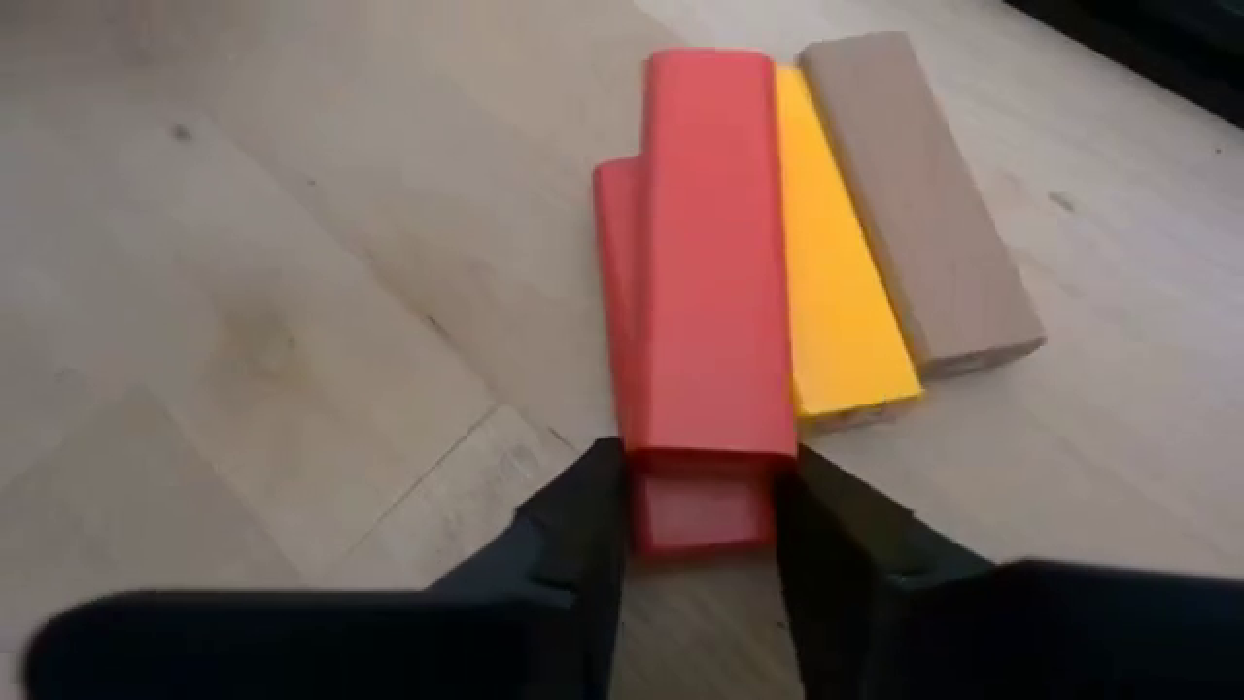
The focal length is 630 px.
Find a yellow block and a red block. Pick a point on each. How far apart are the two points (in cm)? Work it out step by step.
Yellow block: at (852, 362), depth ≈ 10.9 cm
Red block: at (710, 419), depth ≈ 9.1 cm
Gap in the image plane ≈ 2.8 cm
Depth gap = 10.9 - 9.1 = 1.8 cm
Total distance = √(gap in the image plane² + depth gap²) = √(2.8² + 1.8²) = 3.3 cm
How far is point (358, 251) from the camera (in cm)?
13.7
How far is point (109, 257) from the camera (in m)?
0.138
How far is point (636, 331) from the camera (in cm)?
9.8
